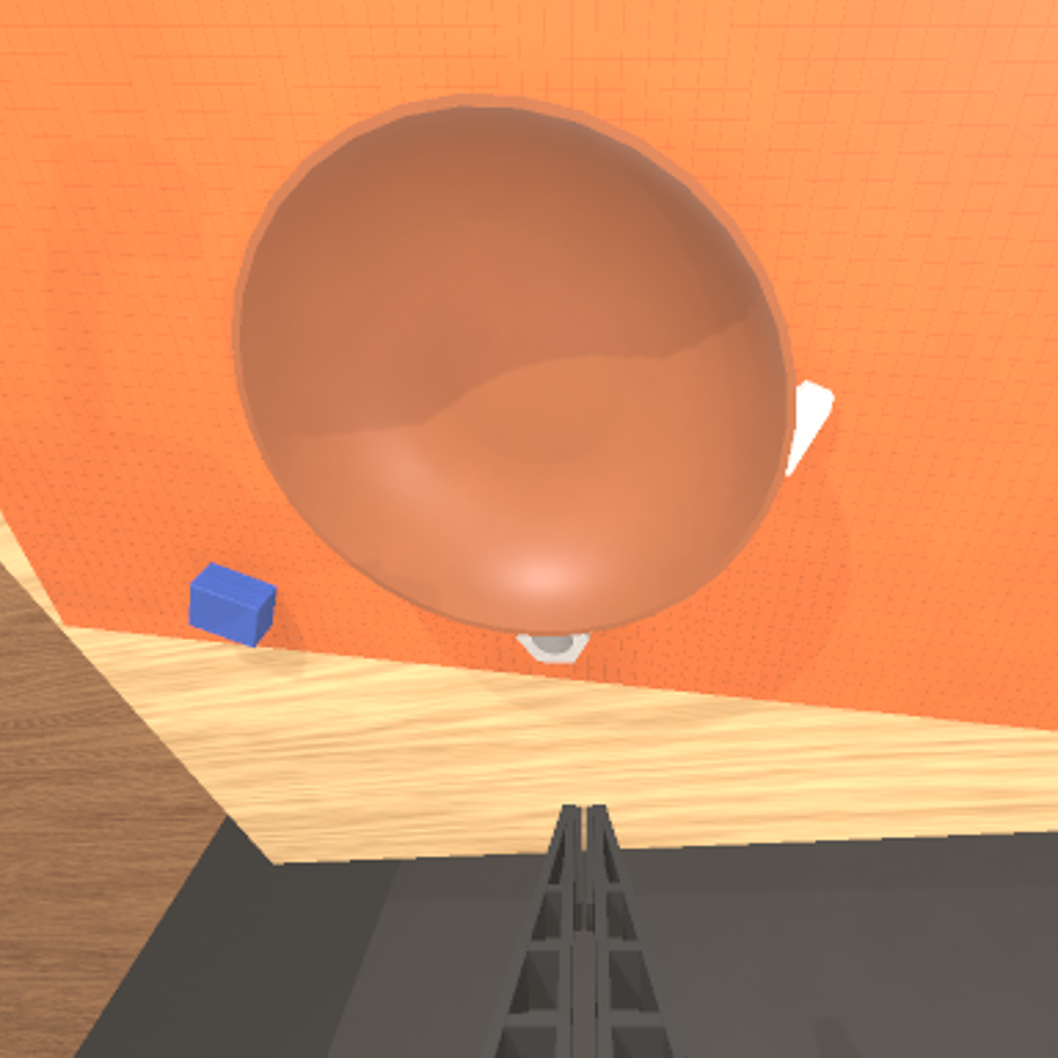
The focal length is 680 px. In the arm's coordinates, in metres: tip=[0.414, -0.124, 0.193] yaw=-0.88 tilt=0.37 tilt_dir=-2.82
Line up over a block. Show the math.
Block: at (232, 604)
Going straight down, the gripper lands at: (635, 484)
Error right in the picture: about -0.205 m
Error up in the picture: about -0.083 m
Picture right, in the arm's axes = (cos(yaw), sin(yaw)) = (cos(-0.88), sin(-0.88)) = (0.637, -0.771)
Picture up, in the arm's axes = (-sin(yaw), cos(yaw)) = (0.771, 0.637)
Move = error right * picture right + error up * picture up = -0.205 * (0.637, -0.771) + (-0.083) * (0.771, 0.637) = (-0.195, 0.105) m
Goal = tip + move = (0.414, -0.124) + (-0.195, 0.105) = (0.219, -0.019) m
Distance to move = sqrt((-0.195)^2 + 0.105^2) = 0.221 m
Lined up to begin with (within 0.02 m)? 0.221 >= 0.02, so no
